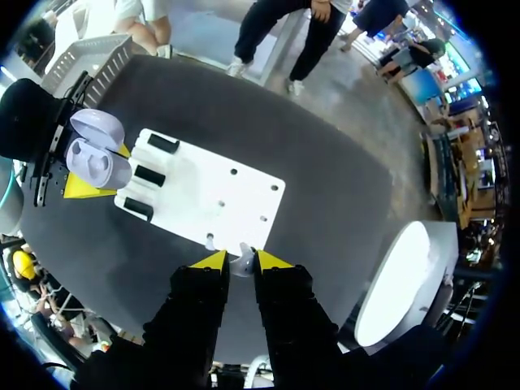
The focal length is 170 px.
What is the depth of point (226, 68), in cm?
108.9
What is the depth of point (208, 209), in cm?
28.8
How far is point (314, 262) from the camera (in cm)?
32.4
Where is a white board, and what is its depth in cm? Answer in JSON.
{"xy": [214, 195], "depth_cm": 29.0}
